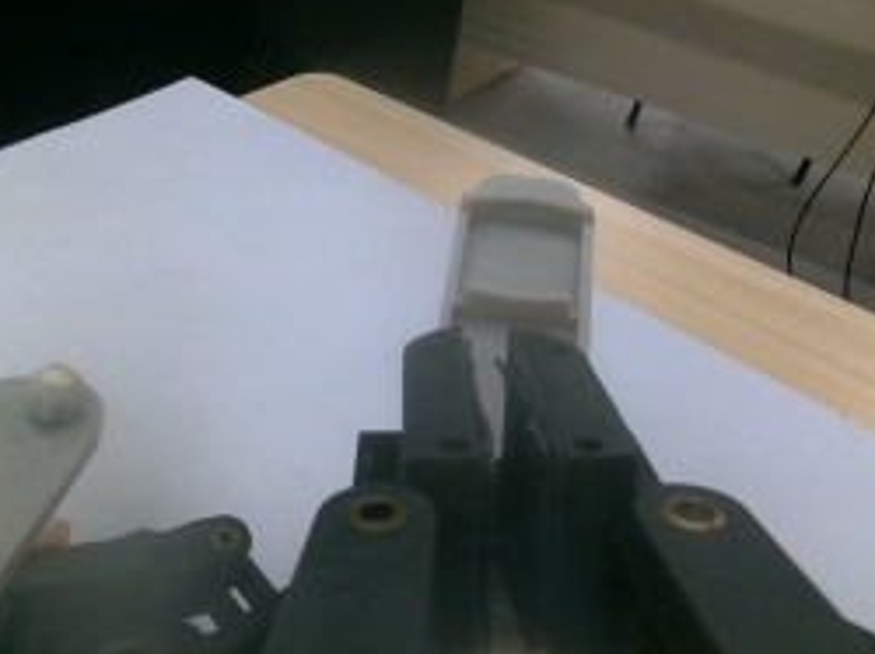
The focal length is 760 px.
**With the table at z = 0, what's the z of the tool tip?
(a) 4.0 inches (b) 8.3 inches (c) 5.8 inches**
(c) 5.8 inches

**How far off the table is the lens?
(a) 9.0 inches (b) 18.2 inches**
(a) 9.0 inches

